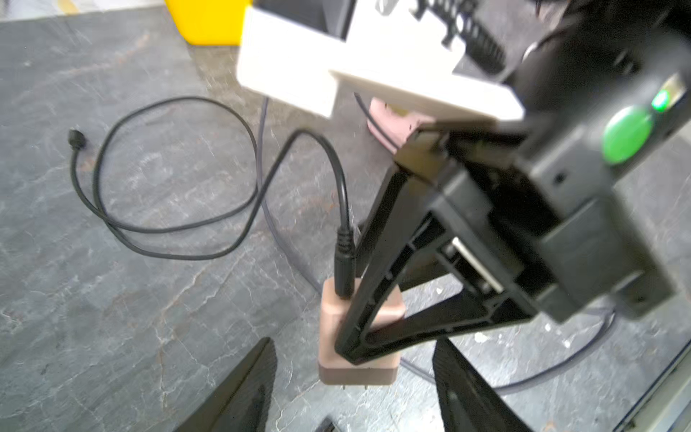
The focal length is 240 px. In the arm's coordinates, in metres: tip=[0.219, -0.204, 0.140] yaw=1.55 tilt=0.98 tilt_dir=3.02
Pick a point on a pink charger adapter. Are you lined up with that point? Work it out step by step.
Pink charger adapter: at (329, 337)
Where the gripper would land if lowered vertically: (346, 350)
Offset right in the picture ≈ -0.007 m
Offset up in the picture ≈ 0.005 m
Picture right, in the arm's axes = (cos(yaw), sin(yaw)) = (cos(1.55), sin(1.55)) = (0.021, 1.000)
Picture up, in the arm's axes = (-sin(yaw), cos(yaw)) = (-1.000, 0.021)
Move = offset right × picture right + offset up × picture up = -0.007 × (0.021, 1.000) + 0.005 × (-1.000, 0.021) = (-0.005, -0.007) m
Goal = tip + move = (0.219, -0.204) + (-0.005, -0.007) = (0.214, -0.211) m
Distance to move = √((-0.005)² + (-0.007)²) = 0.009 m
Lined up (within 0.02 m)? 0.009 < 0.02, so yes
